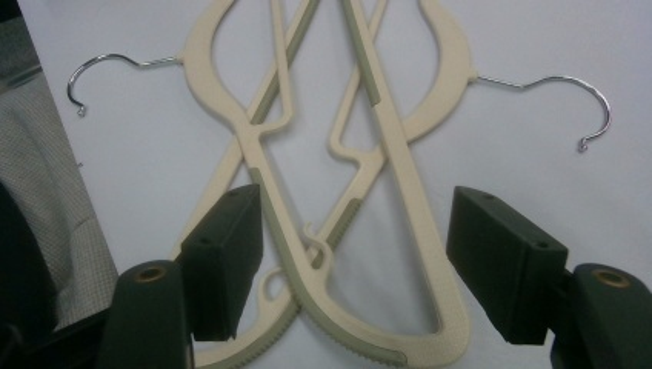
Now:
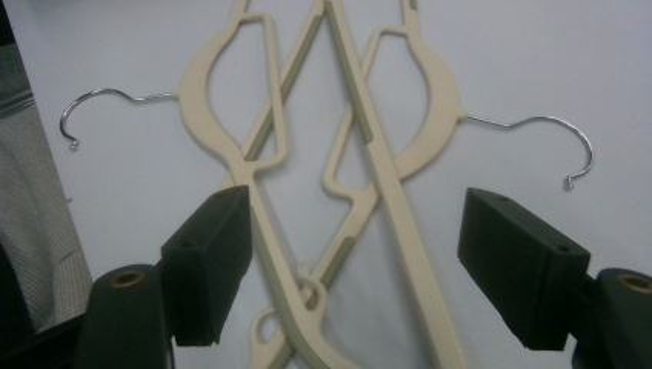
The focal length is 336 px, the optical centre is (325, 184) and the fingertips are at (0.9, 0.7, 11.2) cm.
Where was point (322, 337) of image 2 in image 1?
[327, 294]
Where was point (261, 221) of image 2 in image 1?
[267, 183]
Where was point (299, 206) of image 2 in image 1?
[305, 169]
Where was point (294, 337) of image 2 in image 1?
[300, 294]
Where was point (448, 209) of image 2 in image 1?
[456, 172]
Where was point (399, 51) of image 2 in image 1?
[409, 10]
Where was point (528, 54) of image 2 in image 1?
[545, 11]
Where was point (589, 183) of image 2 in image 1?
[605, 144]
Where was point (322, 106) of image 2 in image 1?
[328, 68]
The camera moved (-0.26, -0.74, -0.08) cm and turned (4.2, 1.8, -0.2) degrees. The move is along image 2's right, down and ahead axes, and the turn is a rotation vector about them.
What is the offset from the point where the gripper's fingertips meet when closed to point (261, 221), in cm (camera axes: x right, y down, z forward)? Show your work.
In image 1: (267, 183)
Lens distortion: small
With the camera's turn undone = (267, 183) rotated by (-4.2, -1.8, 0.2) degrees = (256, 208)
Shift in y = 208 − 221 = -13 px
Pixels from centre = 208 − 184 = 24 px
Depth = (focal length × move down − pixels from centre × move ahead) ÷ shift = (336 × (-0.74) − 24 × (-0.08)) ÷ (-13) = (-248.64 − (-1.92)) ÷ (-13) = -246.72 ÷ (-13) = 19.0 cm
Right of the camera = (x − centre x) × depth ÷ focal length = (261 − 325) × 19.0 ÷ 336 = -3.6 cm
Down from the camera = (y − centre y) × depth ÷ focal length = (221 − 184) × 19.0 ÷ 336 = 2.1 cm
From the fingertips = (right, down, depth) − fingertips = (-3.6, 2.1, 19.0) − (0.9, 0.7, 11.2) = (-4.5, 1.4, 7.8) cm
Between the fingers? no
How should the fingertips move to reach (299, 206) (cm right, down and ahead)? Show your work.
In image 1: (305, 169)
Lens distortion: small, but there's too little parallax to triangulate reliably
Estimated depth ≈ 19.0 cm
Right of the camera = (x − centre x) × depth ÷ focal length = (299 − 325) × 19.0 ÷ 336 = -1.5 cm
Down from the camera = (y − centre y) × depth ÷ focal length = (206 − 184) × 19.0 ÷ 336 = 1.2 cm
From the fingertips = (right, down, depth) − fingertips = (-1.5, 1.2, 19.0) − (0.9, 0.7, 11.2) = (-2.4, 0.5, 7.8) cm
Between the fingers? no
